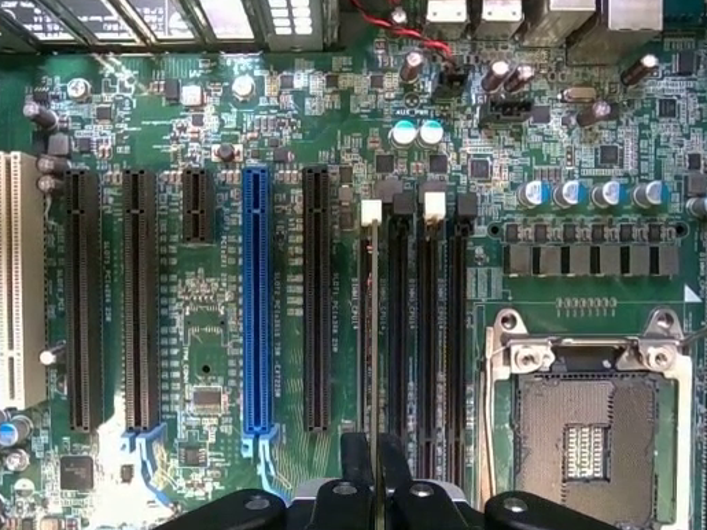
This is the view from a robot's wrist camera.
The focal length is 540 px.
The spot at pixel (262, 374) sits 18 cm from the camera.
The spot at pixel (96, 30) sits 18 cm from the camera.
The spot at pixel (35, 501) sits 19 cm from the camera.
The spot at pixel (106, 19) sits 17 cm from the camera.
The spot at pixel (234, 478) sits 19 cm from the camera.
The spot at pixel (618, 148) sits 20 cm from the camera.
